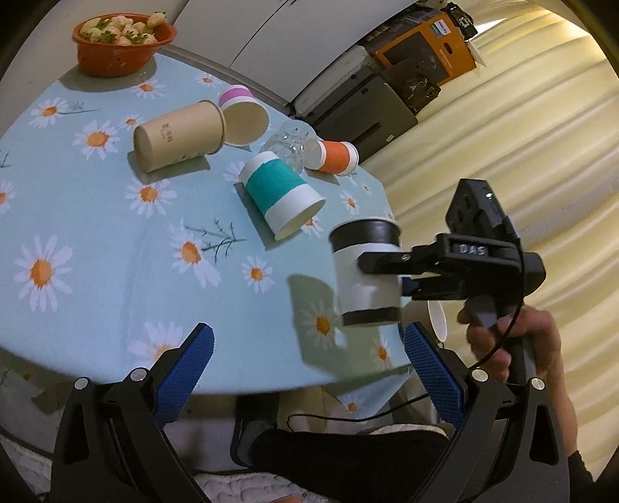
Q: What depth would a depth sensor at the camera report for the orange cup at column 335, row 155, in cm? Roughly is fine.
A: The depth is 39 centimetres.
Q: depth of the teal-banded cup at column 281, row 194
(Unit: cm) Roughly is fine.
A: It's roughly 25 centimetres from the lens.
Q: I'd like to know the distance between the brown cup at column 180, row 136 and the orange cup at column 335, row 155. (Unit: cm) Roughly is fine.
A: Roughly 28 centimetres in a straight line.
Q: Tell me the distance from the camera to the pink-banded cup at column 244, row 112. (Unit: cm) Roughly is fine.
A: I'd say 26 centimetres.
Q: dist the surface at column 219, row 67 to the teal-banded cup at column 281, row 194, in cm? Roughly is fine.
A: They're about 150 centimetres apart.
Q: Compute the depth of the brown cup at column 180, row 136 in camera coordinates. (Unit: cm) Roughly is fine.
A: Approximately 18 centimetres.
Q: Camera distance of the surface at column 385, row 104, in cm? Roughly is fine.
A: Roughly 97 centimetres from the viewpoint.
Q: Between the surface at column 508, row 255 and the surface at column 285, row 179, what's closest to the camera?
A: the surface at column 508, row 255
